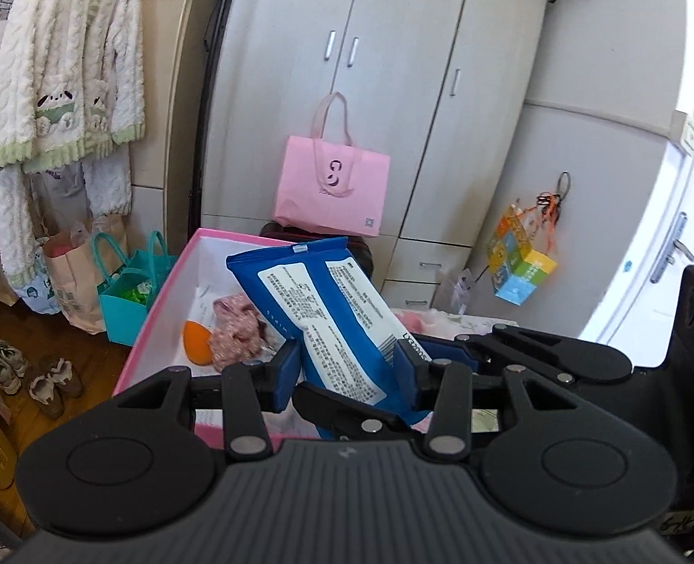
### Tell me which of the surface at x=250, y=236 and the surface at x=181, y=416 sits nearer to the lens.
The surface at x=181, y=416

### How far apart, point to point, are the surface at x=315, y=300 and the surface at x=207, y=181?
Roughly 96.8 centimetres

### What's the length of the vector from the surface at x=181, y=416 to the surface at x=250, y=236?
Roughly 38.3 centimetres

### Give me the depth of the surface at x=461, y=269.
Roughly 137.3 centimetres

